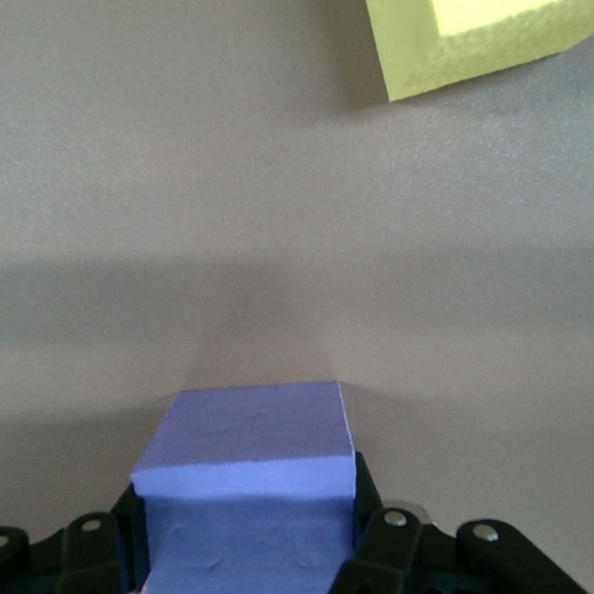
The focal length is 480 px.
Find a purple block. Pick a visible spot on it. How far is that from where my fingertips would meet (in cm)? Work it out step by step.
Where the fingertips would meet: at (256, 473), depth ≈ 16.4 cm
Purple block: at (244, 475), depth ≈ 11.9 cm
Forward = object depth − fingertip depth = 11.9 − 16.4 = -4.5 cm
Right of the fingertips ≈ 0.0 cm
Down from the fingertips ≈ -1.6 cm
Straight-line distance = √(forward² + right² + down²) = √((-4.5)² + 0.0² + (-1.6)²) = 4.8 cm
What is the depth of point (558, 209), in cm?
16.5
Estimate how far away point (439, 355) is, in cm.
17.5
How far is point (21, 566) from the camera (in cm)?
10.4
